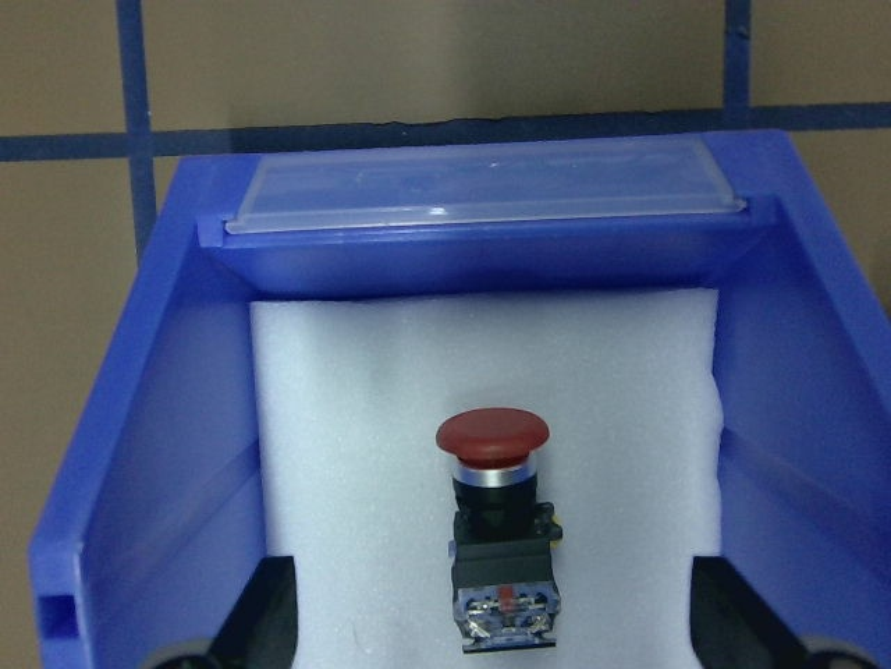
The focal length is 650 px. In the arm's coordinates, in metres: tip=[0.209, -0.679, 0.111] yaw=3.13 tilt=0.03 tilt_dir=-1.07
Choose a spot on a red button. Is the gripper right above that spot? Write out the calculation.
Red button: at (487, 438)
Where the gripper would land: (490, 499)
Error right in the image ≈ -0.001 m
Error up in the image ≈ 0.021 m
Image right, in the arm's axes = (cos(yaw), sin(yaw)) = (cos(3.13), sin(3.13)) = (-1.000, 0.012)
Image up, in the arm's axes = (-sin(yaw), cos(yaw)) = (-0.012, -1.000)
Move = error right × image right + error up × image up = -0.001 × (-1.000, 0.012) + 0.021 × (-0.012, -1.000) = (0.001, -0.021) m
Goal = tip + move = (0.209, -0.679) + (0.001, -0.021) = (0.210, -0.700) m
Length of the move = √(0.001² + (-0.021)²) = 0.021 m
Lined up (within 0.02 m)? 0.021 ≥ 0.02, so no
